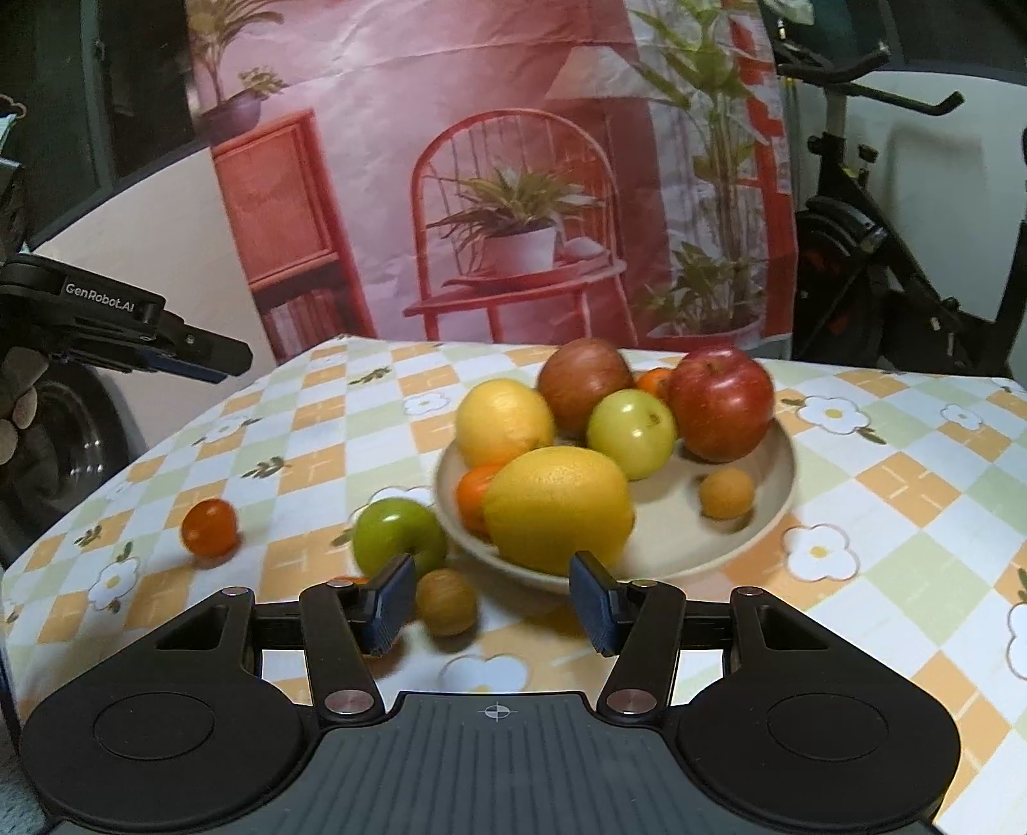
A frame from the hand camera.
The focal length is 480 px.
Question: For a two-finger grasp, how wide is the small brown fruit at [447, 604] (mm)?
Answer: Approximately 24 mm

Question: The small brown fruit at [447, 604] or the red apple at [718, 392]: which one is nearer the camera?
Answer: The small brown fruit

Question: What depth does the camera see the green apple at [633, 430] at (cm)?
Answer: Approximately 23 cm

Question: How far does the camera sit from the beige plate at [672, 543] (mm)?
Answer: Approximately 209 mm

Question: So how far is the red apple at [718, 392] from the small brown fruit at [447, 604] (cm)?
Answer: Approximately 16 cm

